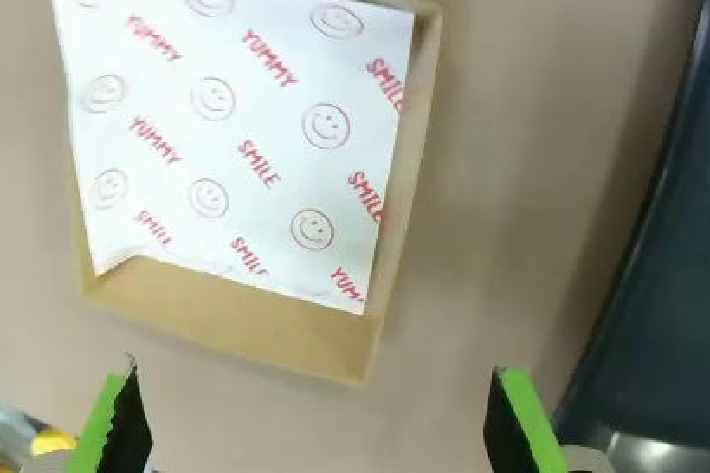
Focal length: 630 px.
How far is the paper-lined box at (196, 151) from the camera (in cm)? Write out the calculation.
Physical span ≈ 13.3 cm
Edges: (69, 128), (414, 192)
Span in pixels = √((414 − 69)² + (192 − 128)²) = 351 px
Distance = focal length × physical span / span in pixels = 630 × 13.3 / 351 = 23.9 cm
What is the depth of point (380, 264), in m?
0.244
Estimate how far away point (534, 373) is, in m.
0.247
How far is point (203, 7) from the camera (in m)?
0.208
